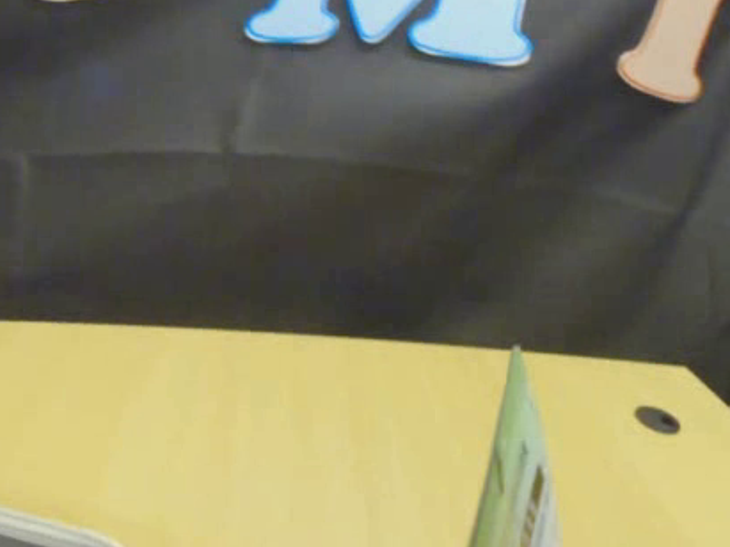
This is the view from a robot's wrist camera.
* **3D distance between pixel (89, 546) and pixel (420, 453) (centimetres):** 30
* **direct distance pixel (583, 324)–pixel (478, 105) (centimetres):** 43
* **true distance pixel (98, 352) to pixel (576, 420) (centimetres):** 54
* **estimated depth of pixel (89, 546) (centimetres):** 26
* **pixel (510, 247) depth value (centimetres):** 89
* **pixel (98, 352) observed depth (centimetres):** 59
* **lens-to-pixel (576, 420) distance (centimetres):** 55
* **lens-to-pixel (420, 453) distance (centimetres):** 47
